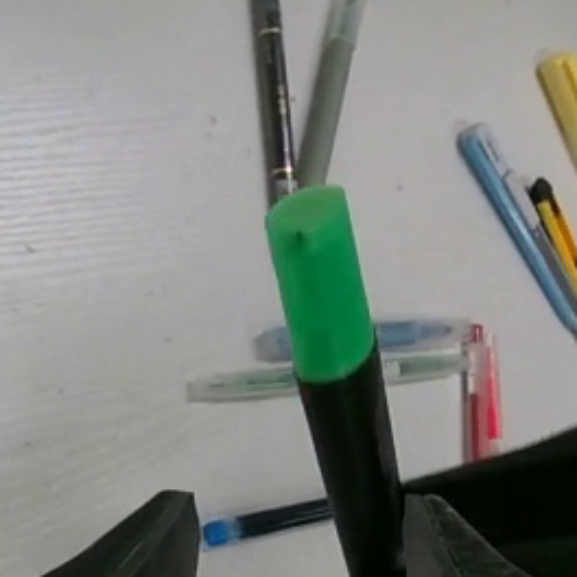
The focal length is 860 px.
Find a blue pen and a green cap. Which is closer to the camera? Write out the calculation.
Blue pen: pixel (479, 151), depth ≈ 42.5 cm
Green cap: pixel (309, 224), depth ≈ 15.7 cm
Depths: 15.7 < 42.5
Closer: green cap
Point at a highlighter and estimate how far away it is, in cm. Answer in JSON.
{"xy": [567, 81], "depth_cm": 47.6}
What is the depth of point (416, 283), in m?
0.40
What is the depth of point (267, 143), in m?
0.34
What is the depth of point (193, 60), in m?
0.33
